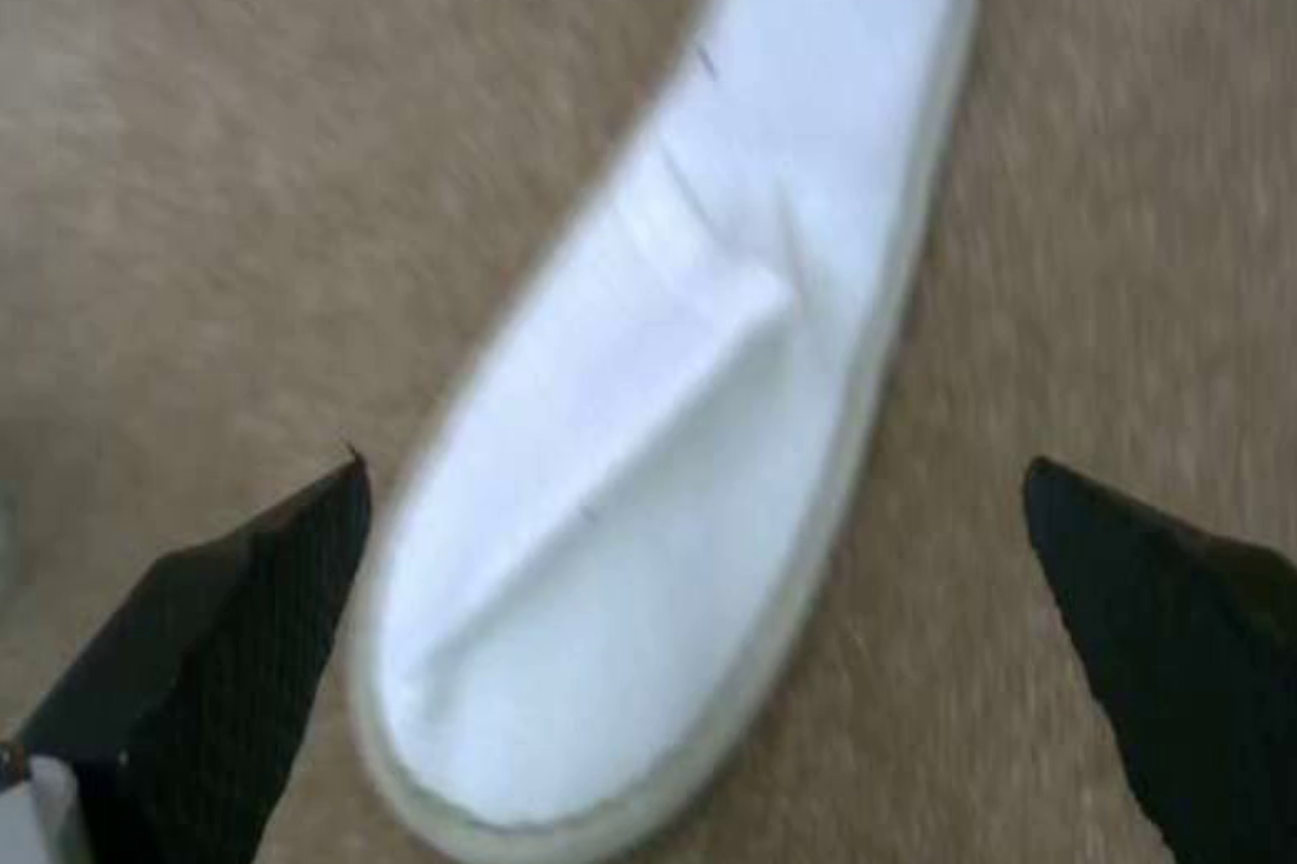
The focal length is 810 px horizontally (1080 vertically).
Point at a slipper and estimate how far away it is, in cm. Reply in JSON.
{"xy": [652, 461], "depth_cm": 20.2}
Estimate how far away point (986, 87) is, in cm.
23.7
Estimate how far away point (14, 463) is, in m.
0.274
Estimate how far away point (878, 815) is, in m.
0.183
